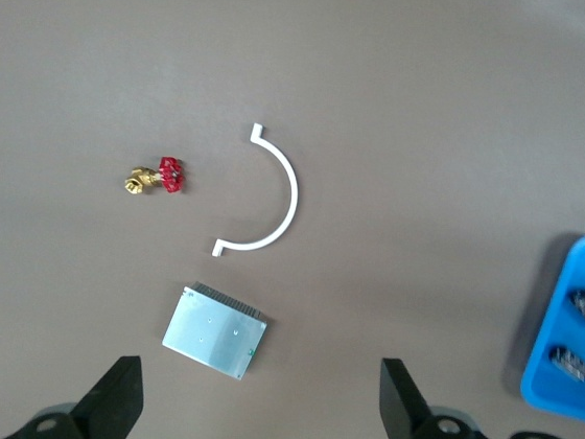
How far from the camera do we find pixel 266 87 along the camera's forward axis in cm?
57.5

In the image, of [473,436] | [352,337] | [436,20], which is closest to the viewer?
[473,436]

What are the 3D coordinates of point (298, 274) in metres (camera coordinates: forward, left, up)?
(0.606, -0.008, -0.082)

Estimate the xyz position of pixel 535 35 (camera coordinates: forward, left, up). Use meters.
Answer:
(0.551, -0.327, 0.248)

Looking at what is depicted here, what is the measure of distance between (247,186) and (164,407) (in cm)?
38.2

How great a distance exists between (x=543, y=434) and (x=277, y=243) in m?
0.511

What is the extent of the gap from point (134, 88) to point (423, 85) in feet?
1.349

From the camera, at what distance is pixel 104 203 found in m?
0.607

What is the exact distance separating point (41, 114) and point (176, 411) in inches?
19.85

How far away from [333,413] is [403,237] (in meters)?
0.298

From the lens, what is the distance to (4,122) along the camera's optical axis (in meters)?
0.598

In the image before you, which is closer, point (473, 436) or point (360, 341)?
point (473, 436)

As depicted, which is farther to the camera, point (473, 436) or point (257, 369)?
point (257, 369)

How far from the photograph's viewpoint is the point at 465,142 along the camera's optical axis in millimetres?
572

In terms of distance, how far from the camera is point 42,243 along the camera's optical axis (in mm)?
619

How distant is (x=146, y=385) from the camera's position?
640 millimetres

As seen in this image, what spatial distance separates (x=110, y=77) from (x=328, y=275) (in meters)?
0.430

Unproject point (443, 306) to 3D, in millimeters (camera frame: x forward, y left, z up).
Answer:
(602, -225, -130)

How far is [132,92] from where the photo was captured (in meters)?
0.584

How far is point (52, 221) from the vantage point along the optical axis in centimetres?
61.4

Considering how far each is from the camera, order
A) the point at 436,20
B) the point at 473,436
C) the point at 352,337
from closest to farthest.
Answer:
the point at 473,436, the point at 436,20, the point at 352,337

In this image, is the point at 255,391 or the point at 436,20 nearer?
the point at 436,20

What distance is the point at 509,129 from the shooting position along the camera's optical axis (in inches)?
22.32
